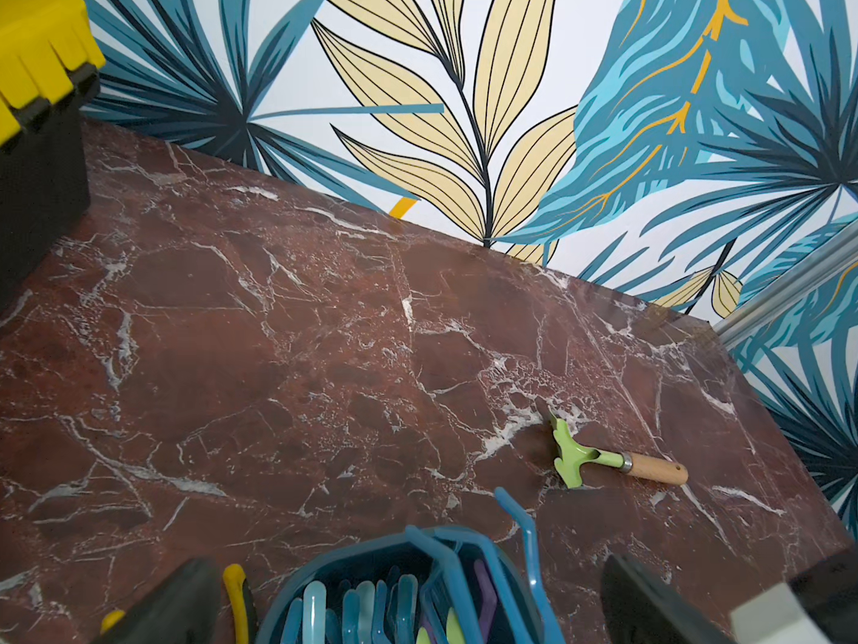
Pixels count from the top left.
Report fingertip-to-wooden handle range.
Options: 82 cm | 44 cm
44 cm
